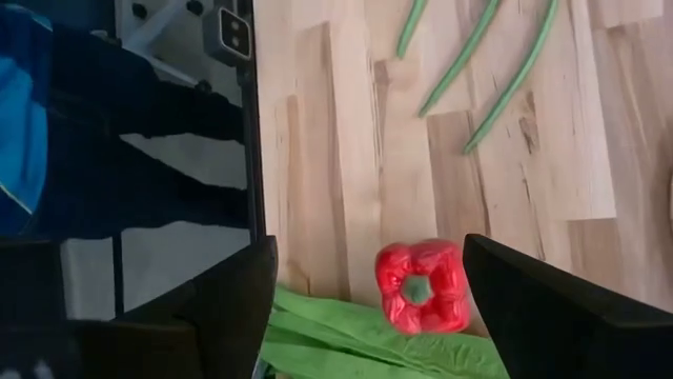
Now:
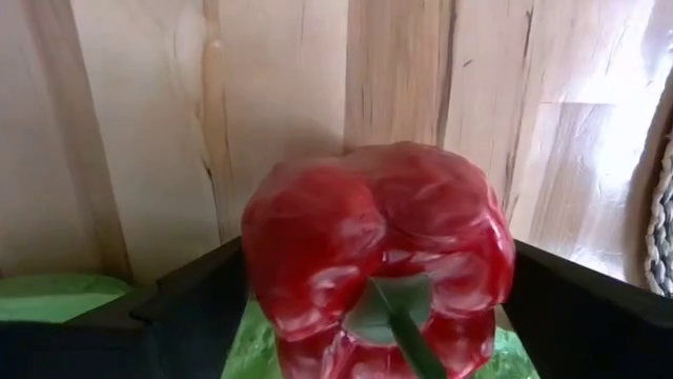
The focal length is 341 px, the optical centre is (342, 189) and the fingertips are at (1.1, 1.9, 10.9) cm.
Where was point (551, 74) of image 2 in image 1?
[550, 206]
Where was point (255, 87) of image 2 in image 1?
[399, 225]
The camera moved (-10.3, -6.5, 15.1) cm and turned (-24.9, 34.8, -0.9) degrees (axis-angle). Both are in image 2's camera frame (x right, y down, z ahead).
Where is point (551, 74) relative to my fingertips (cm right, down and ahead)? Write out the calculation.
Same point in image 1: (550, 206)
Lens distortion: small
Without the rotation = (550, 206) rotated by (24.9, -34.8, 0.9) degrees = (325, 57)
Shift in x = 325 − 551 = -226 px
Pixels from centre = 325 − 342 = -17 px
Depth = (focal length × move right − pixels from centre × move ahead) ÷ shift = (341 × (-10.3) − (-17) × 15.1) ÷ (-226) = (-3512.3 − (-256.7)) ÷ (-226) = -3255.6 ÷ (-226) = 14.4 cm
Right of the camera = (x − centre x) × depth ÷ focal length = (551 − 342) × 14.4 ÷ 341 = 8.8 cm
Down from the camera = (y − centre y) × depth ÷ focal length = (74 − 189) × 14.4 ÷ 341 = -4.9 cm
Offset = (right, down, depth) − fingertips = (8.8, -4.9, 14.4) − (1.1, 1.9, 10.9) = (7.7, -6.8, 3.5) cm
If I closed now, would that point be between the fingertips? no
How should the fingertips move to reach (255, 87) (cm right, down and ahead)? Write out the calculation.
Same point in image 1: (399, 225)
Lens distortion: small
Without the rotation = (399, 225) rotated by (24.9, -34.8, 0.9) degrees = (175, 62)
Shift in x = 175 − 255 = -80 px
Pixels from centre = 175 − 342 = -167 px
Depth = (focal length × move right − pixels from centre × move ahead) ÷ shift = (341 × (-10.3) − (-167) × 15.1) ÷ (-80) = (-3512.3 − (-2521.7)) ÷ (-80) = -990.6 ÷ (-80) = 12.4 cm
Right of the camera = (x − centre x) × depth ÷ focal length = (255 − 342) × 12.4 ÷ 341 = -3.2 cm
Down from the camera = (y − centre y) × depth ÷ focal length = (87 − 189) × 12.4 ÷ 341 = -3.7 cm
Offset = (right, down, depth) − fingertips = (-3.2, -3.7, 12.4) − (1.1, 1.9, 10.9) = (-4.3, -5.6, 1.5) cm
If I closed now, would that point be between the fingertips? no
